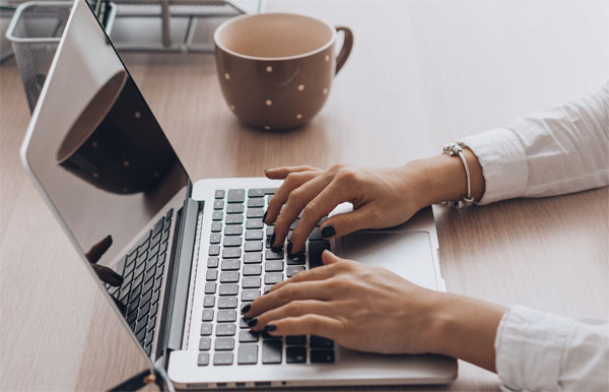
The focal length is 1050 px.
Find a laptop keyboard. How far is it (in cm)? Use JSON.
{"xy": [247, 283], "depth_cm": 149.8}
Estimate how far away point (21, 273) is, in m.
1.588
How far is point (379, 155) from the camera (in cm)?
177.4
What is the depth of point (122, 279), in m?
1.398
